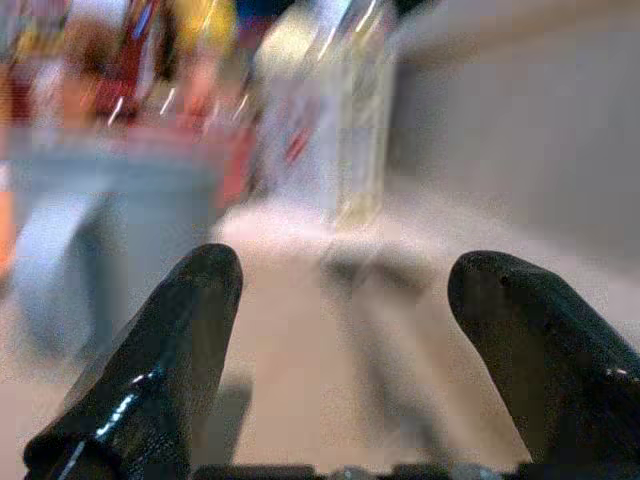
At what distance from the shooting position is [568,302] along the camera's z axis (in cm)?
7.0

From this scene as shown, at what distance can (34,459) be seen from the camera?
0.05 meters

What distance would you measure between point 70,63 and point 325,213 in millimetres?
325

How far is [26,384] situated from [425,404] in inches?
5.66

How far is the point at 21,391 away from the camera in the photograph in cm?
13.8

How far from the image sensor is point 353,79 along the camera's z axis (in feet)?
1.32

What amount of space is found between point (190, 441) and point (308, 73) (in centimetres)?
37.5

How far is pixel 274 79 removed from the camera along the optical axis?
1.390 ft

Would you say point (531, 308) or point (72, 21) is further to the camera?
point (72, 21)

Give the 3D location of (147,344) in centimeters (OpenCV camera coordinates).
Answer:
(-2.6, 1.6, 6.1)

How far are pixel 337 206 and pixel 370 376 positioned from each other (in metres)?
0.28

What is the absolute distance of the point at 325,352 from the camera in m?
0.19

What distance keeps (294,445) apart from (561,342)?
96mm

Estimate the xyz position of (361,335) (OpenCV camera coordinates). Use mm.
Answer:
(21, 51, 207)

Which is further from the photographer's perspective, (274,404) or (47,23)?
(47,23)

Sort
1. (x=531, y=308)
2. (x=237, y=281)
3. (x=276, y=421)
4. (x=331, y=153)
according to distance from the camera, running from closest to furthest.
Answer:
(x=531, y=308) < (x=237, y=281) < (x=276, y=421) < (x=331, y=153)

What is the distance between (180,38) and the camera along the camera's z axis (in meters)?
0.47

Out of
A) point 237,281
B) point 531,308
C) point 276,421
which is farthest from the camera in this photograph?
point 276,421

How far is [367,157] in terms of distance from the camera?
1.467ft

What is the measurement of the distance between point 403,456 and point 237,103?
37.4 cm

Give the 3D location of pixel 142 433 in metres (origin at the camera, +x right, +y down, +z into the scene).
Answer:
(-0.024, 0.027, 0.056)

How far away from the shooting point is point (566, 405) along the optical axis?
6.5 centimetres

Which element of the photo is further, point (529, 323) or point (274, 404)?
point (274, 404)
